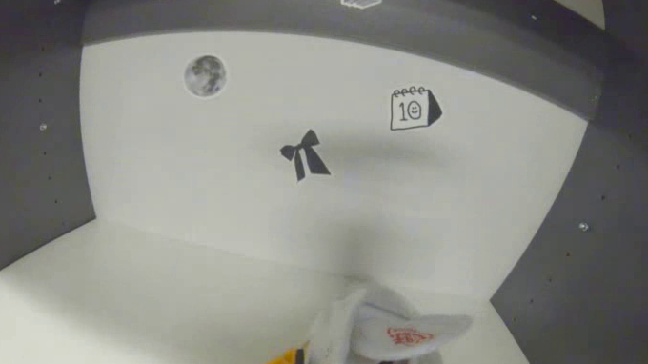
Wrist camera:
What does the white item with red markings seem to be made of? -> It seems to be made of soft fabric.
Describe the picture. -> A white panel between dark grey sides has moon, black bow and calendar stickers on it, with a white item bearing red markings and a bit of something yellow at the bottom.
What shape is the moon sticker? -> The moon sticker is round.
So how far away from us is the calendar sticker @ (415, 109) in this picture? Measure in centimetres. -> 22.7 cm
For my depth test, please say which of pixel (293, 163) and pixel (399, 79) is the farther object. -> pixel (293, 163)
